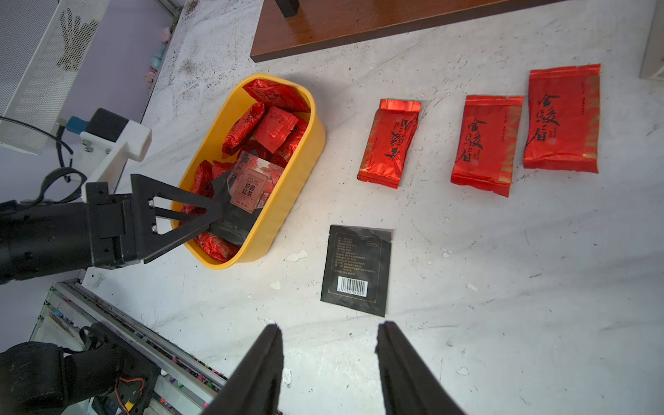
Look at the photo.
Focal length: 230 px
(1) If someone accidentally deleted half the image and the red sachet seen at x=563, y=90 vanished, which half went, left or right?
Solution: Right
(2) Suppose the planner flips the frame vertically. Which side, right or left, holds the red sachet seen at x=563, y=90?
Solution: Right
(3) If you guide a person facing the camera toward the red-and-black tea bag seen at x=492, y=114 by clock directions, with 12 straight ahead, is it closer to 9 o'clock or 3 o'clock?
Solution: 9 o'clock
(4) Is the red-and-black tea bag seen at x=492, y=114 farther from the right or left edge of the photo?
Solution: Left
